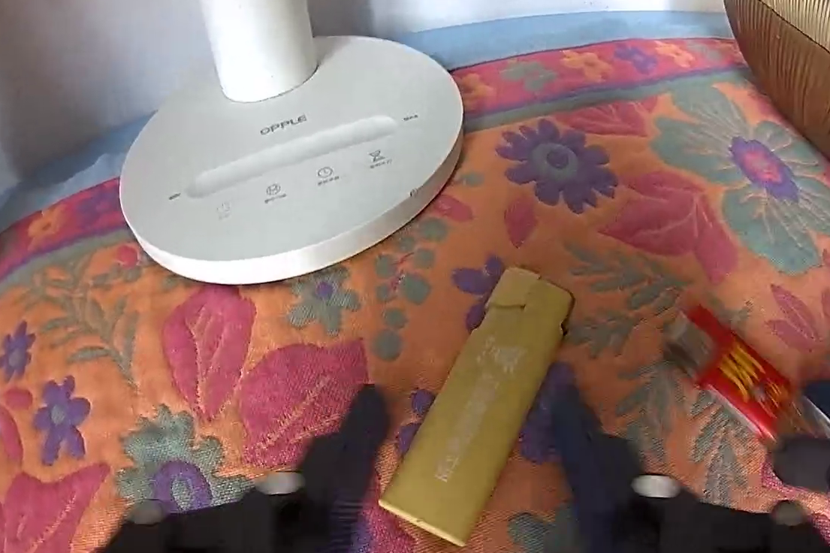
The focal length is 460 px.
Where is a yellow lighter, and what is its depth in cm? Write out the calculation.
Pixel: (483, 404)
Opposite edges: (444, 382), (522, 425)
Size in pixels = sqrt((522 - 444)^2 + (425 - 382)^2) = 89 px
Real size: about 2.3 cm
Depth = focal length * real size / size in pixels = 460 * 2.3 / 89 = 11.9 cm
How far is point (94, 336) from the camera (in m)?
0.126
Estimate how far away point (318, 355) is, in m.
0.131
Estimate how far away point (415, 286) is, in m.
0.147
